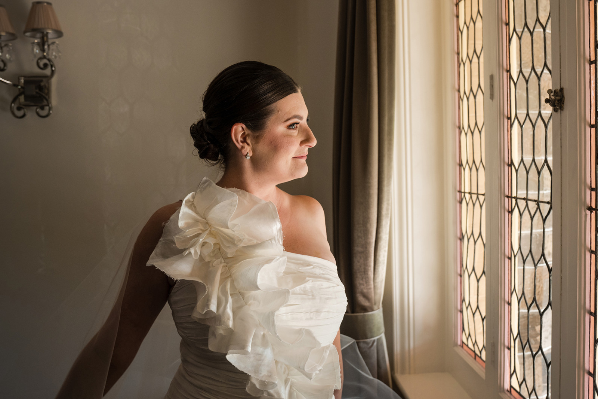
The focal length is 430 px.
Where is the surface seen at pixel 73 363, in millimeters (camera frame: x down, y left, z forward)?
(380, 522, 1002)

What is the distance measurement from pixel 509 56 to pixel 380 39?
18.2 inches

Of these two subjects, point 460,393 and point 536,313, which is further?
point 460,393

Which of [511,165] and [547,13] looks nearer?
[547,13]

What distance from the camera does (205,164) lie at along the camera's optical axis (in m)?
1.43

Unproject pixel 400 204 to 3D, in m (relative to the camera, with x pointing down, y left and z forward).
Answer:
(0.02, -0.42, 1.78)

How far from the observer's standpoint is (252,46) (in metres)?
2.45

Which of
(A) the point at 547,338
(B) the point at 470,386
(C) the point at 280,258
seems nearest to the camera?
(C) the point at 280,258

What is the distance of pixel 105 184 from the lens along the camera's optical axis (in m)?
2.34

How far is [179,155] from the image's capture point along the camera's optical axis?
7.88ft

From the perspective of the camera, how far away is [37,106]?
7.36 feet

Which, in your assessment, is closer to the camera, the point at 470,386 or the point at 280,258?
the point at 280,258

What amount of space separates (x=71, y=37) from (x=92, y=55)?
0.45 feet

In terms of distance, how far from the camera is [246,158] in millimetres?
1095

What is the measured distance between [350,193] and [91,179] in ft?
4.70

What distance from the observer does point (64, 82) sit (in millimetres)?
2283

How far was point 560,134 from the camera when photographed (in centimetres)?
106

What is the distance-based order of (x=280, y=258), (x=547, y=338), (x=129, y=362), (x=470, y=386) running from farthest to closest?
(x=470, y=386)
(x=547, y=338)
(x=129, y=362)
(x=280, y=258)

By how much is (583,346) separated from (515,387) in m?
0.45

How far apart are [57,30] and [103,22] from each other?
0.79ft

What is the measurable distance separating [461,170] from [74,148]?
1929mm

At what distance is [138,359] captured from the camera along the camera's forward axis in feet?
3.50

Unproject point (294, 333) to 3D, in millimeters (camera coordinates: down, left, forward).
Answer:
(272, 9, 879)
